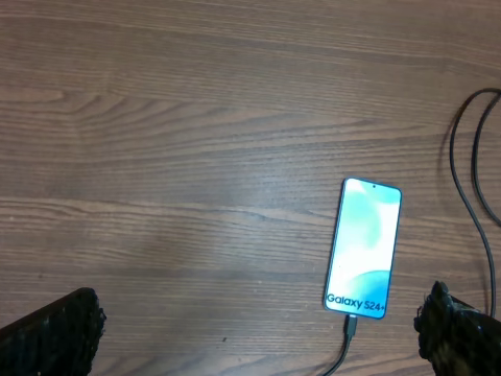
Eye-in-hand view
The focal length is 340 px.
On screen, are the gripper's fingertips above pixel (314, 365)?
yes
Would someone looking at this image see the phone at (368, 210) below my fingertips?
no
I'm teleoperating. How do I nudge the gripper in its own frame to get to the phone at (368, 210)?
123 mm right, 132 mm down and 285 mm forward
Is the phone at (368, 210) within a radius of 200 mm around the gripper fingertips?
no
